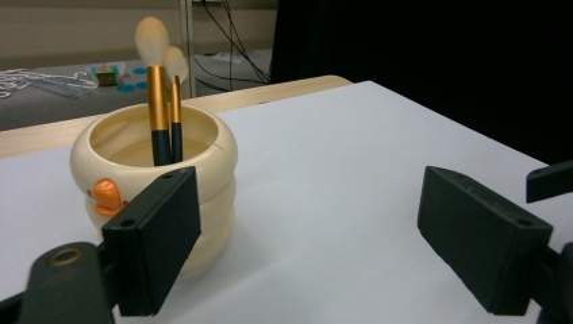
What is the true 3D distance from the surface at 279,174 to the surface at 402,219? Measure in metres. It comes to 0.138 metres.
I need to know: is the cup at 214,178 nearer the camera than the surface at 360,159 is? Yes.
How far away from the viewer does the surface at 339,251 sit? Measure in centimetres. About 25.6 centimetres from the camera.
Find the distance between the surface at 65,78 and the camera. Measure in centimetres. 187.0 centimetres from the camera.
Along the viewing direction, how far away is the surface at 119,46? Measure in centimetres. Estimated at 138.0 centimetres.
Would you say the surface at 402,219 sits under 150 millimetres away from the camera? No.
